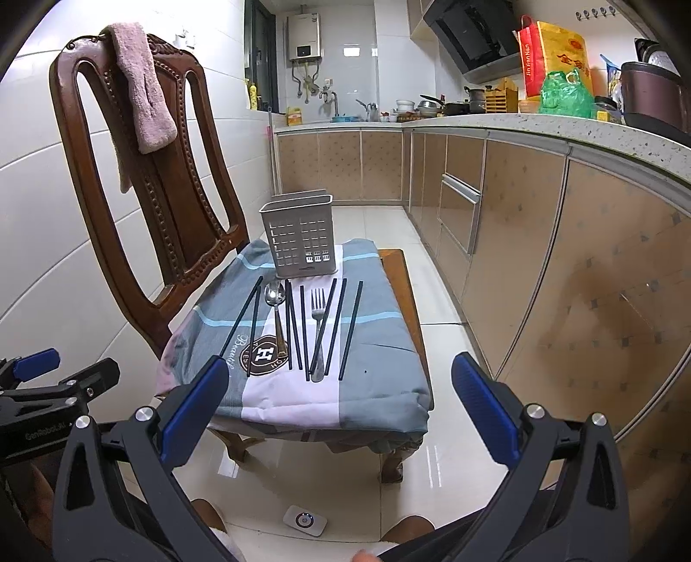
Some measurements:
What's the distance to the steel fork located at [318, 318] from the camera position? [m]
Close to 0.444 m.

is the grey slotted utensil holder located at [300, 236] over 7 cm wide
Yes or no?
yes

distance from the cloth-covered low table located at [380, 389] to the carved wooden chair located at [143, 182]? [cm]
approx 47.0 cm

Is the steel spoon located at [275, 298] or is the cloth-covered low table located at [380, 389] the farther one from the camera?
The steel spoon is the farther one.

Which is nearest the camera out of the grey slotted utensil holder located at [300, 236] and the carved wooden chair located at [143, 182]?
The carved wooden chair sits closer.

